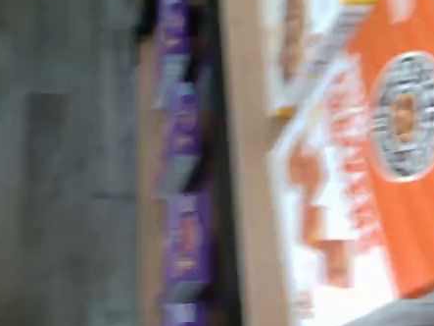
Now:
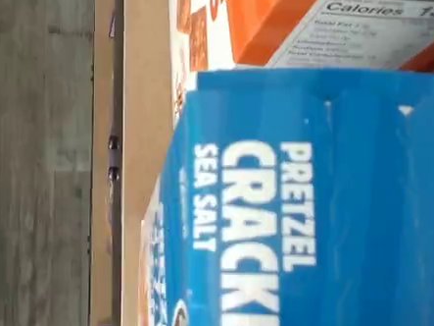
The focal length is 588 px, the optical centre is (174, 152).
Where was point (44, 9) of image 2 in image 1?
[91, 177]
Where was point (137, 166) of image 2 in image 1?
out of view
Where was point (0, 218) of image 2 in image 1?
out of view
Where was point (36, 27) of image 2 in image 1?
[83, 194]
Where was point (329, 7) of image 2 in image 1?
out of view
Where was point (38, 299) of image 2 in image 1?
out of view
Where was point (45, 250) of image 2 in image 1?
out of view
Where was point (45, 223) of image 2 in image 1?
out of view
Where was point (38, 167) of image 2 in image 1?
out of view
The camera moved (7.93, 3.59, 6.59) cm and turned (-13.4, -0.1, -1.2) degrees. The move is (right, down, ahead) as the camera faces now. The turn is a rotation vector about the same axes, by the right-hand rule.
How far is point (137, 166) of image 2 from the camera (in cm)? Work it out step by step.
Same point in image 1: out of view, so can't triangulate
Depth ≈ 33.2 cm
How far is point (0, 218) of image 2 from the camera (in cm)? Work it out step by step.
Same point in image 1: out of view, so can't triangulate
Depth ≈ 101.3 cm
